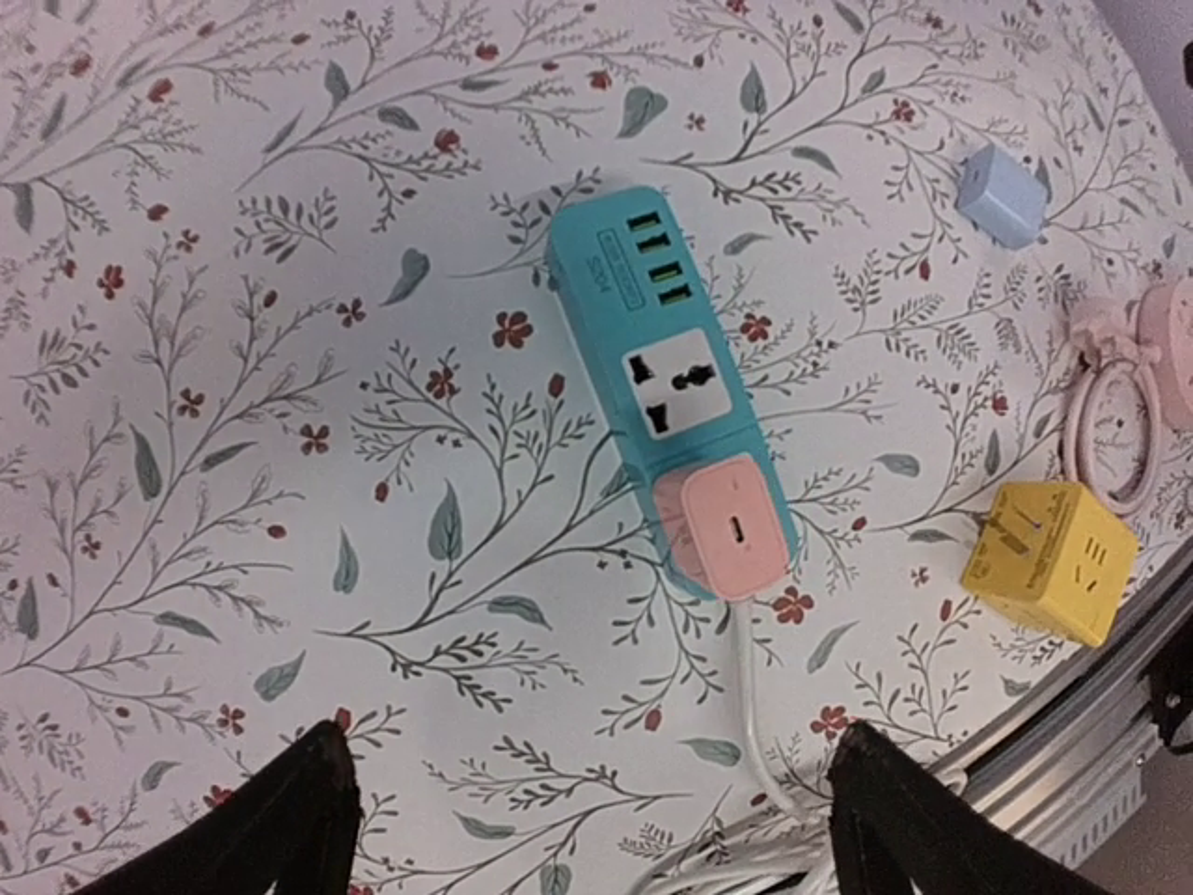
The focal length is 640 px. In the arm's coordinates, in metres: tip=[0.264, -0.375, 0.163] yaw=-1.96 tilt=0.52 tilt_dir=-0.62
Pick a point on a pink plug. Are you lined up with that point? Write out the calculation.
Pink plug: pixel (718, 513)
Where the gripper would land: (543, 594)
Offset right in the picture ≈ 0.049 m
Offset up in the picture ≈ 0.036 m
Picture right, in the arm's axes = (cos(yaw), sin(yaw)) = (cos(-1.96), sin(-1.96)) = (-0.379, -0.925)
Picture up, in the arm's axes = (-sin(yaw), cos(yaw)) = (0.925, -0.379)
Move = offset right × picture right + offset up × picture up = 0.049 × (-0.379, -0.925) + 0.036 × (0.925, -0.379) = (0.015, -0.059) m
Target = tip + move = (0.264, -0.375) + (0.015, -0.059) = (0.279, -0.434) m
Distance to move = √(0.015² + (-0.059)²) = 0.061 m
Lined up (within 0.02 m)? 0.061 ≥ 0.02, so no
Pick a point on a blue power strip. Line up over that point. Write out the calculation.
Blue power strip: pixel (657, 355)
Where the gripper would land: (543, 594)
Offset right in the picture ≈ 0.040 m
Offset up in the picture ≈ 0.092 m
Picture right, in the arm's axes = (cos(yaw), sin(yaw)) = (cos(-1.96), sin(-1.96)) = (-0.379, -0.925)
Picture up, in the arm's axes = (-sin(yaw), cos(yaw)) = (0.925, -0.379)
Move = offset right × picture right + offset up × picture up = 0.040 × (-0.379, -0.925) + 0.092 × (0.925, -0.379) = (0.070, -0.072) m
Target = tip + move = (0.264, -0.375) + (0.070, -0.072) = (0.334, -0.447) m
Distance to move = √(0.070² + (-0.072)²) = 0.100 m
Lined up to begin with (within 0.02 m)? 0.100 ≥ 0.02, so no
